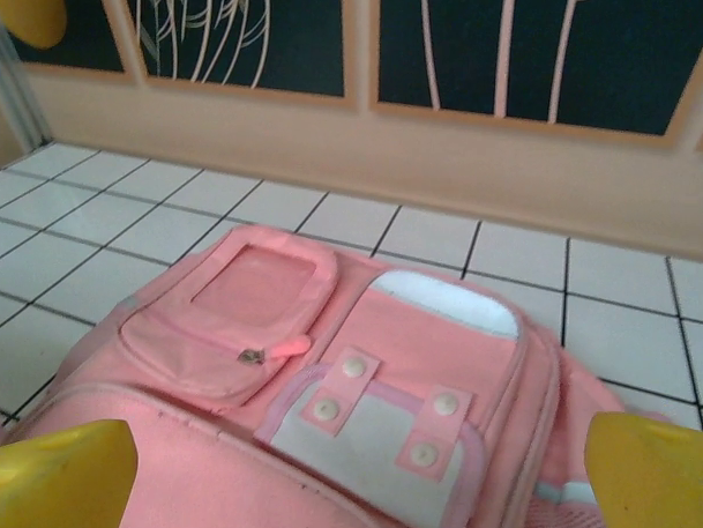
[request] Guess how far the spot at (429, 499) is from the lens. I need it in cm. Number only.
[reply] 22
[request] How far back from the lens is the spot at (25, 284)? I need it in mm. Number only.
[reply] 476
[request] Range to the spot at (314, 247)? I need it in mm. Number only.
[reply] 369
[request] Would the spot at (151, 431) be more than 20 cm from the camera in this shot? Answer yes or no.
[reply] yes
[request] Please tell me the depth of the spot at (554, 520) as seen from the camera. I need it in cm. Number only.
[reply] 26
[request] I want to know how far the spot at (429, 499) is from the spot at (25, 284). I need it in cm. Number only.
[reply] 47
